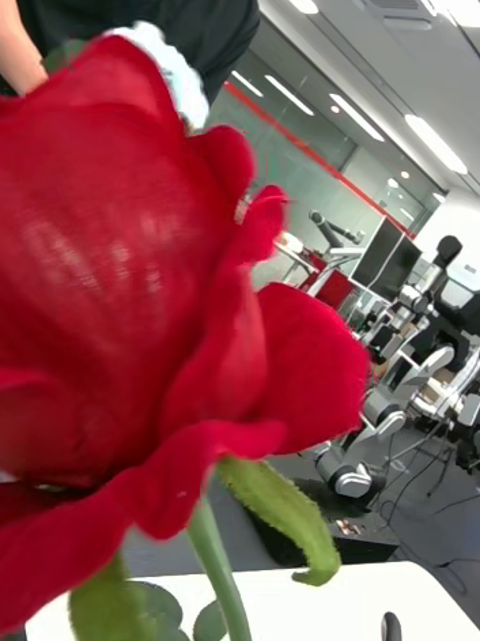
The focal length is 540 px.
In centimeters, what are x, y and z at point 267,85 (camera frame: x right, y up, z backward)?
(31.4, 270.0, -613.4)

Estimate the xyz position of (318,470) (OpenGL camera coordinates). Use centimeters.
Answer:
(36.3, -69.0, -243.0)

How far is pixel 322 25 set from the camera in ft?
17.525

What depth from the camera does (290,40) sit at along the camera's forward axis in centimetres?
606.1

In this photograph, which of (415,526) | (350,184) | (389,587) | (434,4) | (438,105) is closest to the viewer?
(389,587)

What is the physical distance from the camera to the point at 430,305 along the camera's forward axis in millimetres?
2329

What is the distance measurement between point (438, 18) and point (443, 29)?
0.126 meters

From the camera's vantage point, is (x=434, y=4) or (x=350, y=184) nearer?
(x=434, y=4)

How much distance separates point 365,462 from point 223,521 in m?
0.790

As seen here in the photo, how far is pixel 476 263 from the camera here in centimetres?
207.9

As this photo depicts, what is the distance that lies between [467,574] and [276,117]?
16.696 feet

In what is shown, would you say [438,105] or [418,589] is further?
[438,105]

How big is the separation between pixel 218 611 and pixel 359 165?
6.317 m

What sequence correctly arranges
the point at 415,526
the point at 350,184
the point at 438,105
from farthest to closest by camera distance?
the point at 350,184 → the point at 438,105 → the point at 415,526

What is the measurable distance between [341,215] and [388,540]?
447.1cm

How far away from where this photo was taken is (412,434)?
14.915 feet

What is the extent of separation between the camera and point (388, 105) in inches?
238.50

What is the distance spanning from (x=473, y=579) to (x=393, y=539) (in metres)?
0.908

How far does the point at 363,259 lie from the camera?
318.8 centimetres

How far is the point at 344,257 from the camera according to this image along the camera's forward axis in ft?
11.807

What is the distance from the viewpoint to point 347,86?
19.990 ft

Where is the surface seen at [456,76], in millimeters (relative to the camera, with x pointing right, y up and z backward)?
(1881, 2122, -4572)

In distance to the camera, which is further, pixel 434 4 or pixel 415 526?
pixel 434 4
